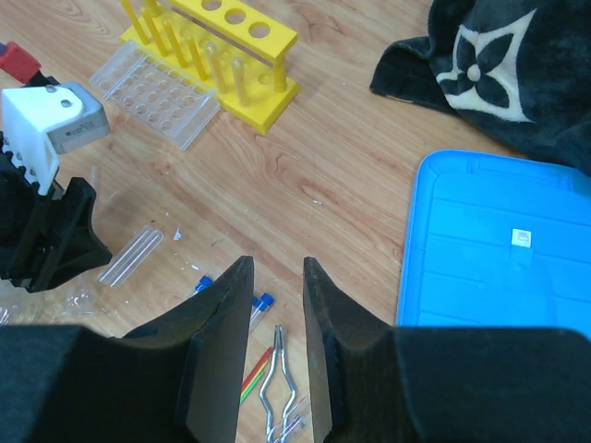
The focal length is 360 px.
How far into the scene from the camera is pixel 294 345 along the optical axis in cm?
36.3

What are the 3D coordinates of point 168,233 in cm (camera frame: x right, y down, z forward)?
(-13.8, 1.5, 39.9)

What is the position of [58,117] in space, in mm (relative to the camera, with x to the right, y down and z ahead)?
(-151, -65, 229)

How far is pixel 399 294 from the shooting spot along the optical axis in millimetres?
373

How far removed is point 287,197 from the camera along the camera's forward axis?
1.346ft

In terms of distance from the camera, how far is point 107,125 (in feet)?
0.85

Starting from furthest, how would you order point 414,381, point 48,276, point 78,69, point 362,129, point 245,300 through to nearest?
1. point 78,69
2. point 362,129
3. point 48,276
4. point 245,300
5. point 414,381

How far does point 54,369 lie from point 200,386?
0.122ft

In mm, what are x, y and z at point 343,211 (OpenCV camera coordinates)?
(57, -8, 405)

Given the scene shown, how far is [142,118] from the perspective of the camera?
17.18 inches

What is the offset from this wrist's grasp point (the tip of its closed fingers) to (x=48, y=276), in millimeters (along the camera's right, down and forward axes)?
(-189, 26, 135)

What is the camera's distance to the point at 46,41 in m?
0.48

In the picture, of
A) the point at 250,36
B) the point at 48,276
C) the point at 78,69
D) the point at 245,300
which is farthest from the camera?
the point at 78,69

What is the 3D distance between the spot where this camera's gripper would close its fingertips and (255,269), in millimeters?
242

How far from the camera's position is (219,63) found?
38.8 cm

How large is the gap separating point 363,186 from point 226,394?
34.7cm

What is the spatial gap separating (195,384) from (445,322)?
0.35 meters

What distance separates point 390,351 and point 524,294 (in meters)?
0.41

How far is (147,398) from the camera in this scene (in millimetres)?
49

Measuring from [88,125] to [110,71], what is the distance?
0.734 feet

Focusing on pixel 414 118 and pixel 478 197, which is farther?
pixel 414 118

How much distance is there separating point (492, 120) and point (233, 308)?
0.40 meters

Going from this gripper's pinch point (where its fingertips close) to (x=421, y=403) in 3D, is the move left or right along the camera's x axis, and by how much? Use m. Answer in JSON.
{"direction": "right", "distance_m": 0.017}

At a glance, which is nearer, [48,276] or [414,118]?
[48,276]

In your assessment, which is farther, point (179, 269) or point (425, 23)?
point (425, 23)

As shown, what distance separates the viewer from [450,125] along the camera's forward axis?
436 millimetres

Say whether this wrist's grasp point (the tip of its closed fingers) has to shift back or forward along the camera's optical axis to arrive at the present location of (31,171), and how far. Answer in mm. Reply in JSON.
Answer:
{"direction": "forward", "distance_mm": 96}
